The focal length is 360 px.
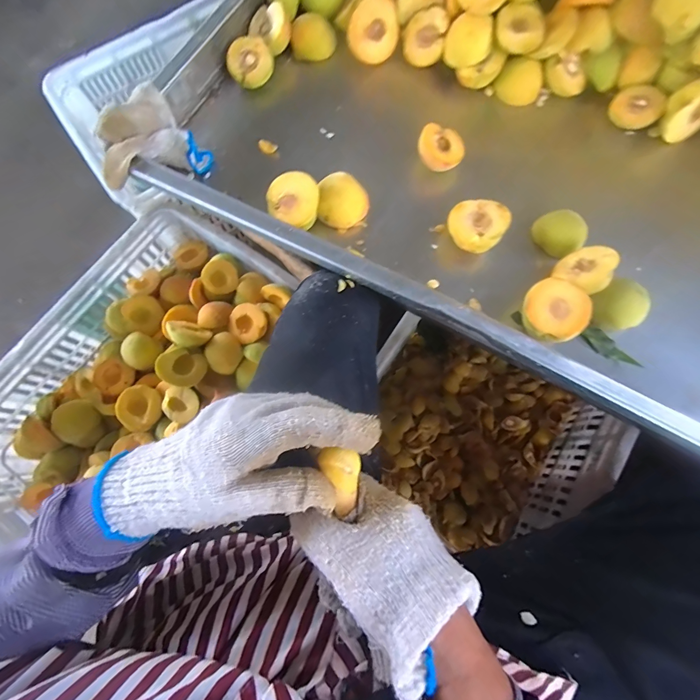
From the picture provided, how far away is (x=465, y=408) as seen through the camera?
63.9cm

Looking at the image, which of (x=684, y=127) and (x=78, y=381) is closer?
(x=684, y=127)

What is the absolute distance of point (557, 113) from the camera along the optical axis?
1.591 feet

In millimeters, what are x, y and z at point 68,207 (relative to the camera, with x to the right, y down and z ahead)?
(-1049, -532, 1340)

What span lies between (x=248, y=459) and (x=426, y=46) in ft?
1.853

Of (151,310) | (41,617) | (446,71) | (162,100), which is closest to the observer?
(41,617)

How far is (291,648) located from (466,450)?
1.570ft

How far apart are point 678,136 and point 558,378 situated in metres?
0.387

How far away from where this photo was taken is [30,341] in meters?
0.535

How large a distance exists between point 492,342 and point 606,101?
397mm

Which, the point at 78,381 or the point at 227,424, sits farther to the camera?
the point at 78,381

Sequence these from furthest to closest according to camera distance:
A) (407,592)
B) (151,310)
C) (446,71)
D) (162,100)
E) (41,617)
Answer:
(151,310)
(446,71)
(162,100)
(41,617)
(407,592)

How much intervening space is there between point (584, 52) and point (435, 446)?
0.587m

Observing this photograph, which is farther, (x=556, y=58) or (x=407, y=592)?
(x=556, y=58)

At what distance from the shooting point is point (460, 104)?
1.665ft

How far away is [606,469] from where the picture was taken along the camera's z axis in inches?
19.17

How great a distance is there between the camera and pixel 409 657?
0.567ft

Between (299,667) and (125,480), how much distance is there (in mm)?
153

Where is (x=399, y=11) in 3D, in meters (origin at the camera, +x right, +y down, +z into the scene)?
(0.065, -0.442, 0.470)

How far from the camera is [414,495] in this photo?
59.5 centimetres

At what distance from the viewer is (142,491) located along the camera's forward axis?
209 millimetres

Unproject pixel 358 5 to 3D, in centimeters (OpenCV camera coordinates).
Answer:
(1.1, -45.1, 47.0)

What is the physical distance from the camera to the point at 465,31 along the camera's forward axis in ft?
1.473
